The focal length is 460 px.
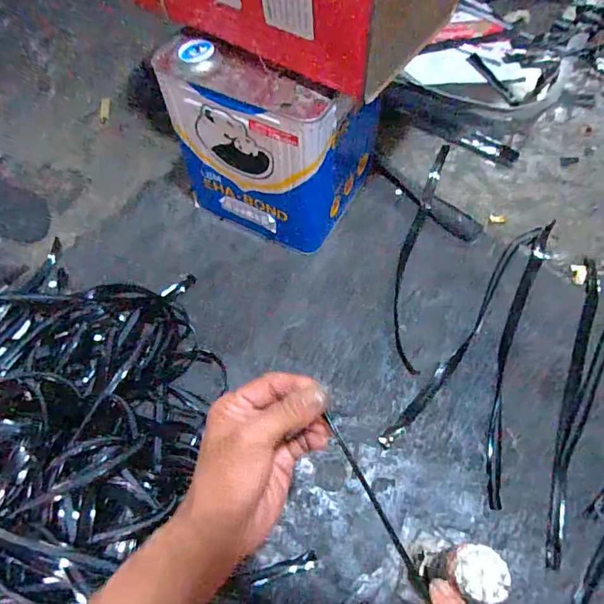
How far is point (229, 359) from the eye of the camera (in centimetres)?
62.8

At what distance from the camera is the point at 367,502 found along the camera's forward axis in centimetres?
56.2

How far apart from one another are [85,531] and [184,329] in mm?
263

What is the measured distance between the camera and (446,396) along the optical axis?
24.62 inches

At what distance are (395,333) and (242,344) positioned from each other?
8.68 inches

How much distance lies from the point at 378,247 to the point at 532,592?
1.592 ft

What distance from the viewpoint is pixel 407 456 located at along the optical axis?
0.583 metres

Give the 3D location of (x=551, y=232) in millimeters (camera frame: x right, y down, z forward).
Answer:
(415, -116, 759)

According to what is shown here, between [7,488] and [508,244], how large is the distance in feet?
2.412

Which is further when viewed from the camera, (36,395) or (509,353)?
(509,353)

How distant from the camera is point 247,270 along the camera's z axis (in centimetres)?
70.7

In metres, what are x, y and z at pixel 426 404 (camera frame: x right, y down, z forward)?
(0.168, 0.138, 0.620)

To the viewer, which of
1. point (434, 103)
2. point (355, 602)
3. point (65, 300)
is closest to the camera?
point (355, 602)

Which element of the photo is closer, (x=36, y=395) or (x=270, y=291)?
(x=36, y=395)

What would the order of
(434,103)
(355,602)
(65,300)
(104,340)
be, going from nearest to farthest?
1. (355,602)
2. (104,340)
3. (65,300)
4. (434,103)

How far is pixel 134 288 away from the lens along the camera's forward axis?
0.681 m

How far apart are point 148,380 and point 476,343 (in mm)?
450

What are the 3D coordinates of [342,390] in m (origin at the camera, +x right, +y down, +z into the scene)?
(0.056, 0.123, 0.632)

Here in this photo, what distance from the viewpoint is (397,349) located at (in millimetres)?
656

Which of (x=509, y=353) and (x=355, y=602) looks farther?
(x=509, y=353)

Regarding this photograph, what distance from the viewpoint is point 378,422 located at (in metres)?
0.603

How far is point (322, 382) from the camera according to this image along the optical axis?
63.2 centimetres

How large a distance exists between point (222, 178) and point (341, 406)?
36.8 centimetres
